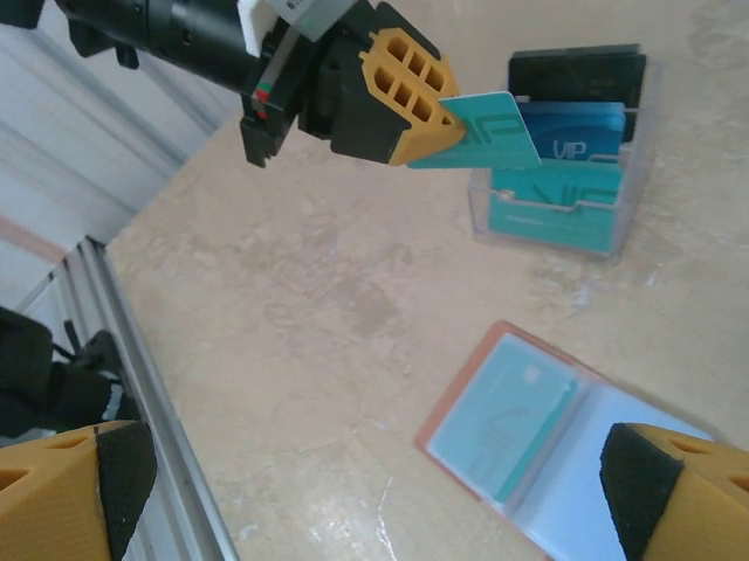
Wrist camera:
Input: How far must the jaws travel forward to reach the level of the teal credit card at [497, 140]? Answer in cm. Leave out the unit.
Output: 17.1
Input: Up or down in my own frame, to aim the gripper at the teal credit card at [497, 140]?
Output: up
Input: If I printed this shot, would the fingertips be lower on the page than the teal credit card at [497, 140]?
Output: yes
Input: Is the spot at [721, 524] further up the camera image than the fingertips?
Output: no
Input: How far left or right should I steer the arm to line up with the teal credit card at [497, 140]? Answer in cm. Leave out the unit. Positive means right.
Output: 6.1
